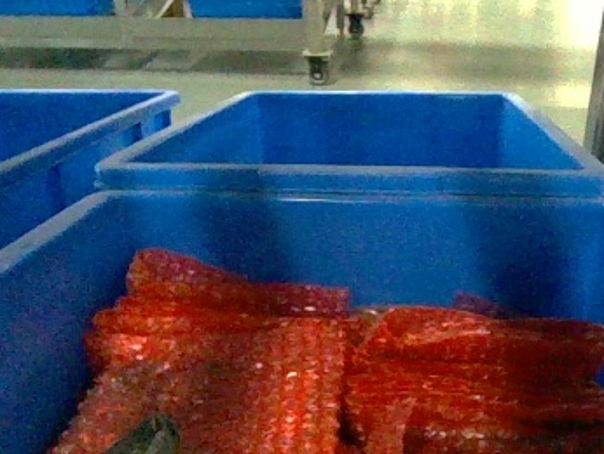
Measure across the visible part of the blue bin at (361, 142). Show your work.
True size ≈ 35.3 cm
Endpoints: (146, 140), (580, 145)
Size in the image = √((580 − 146)² + (145 − 140)²) = 434 px
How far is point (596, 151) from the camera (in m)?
0.74
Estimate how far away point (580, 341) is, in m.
0.39
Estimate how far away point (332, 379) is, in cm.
36.0
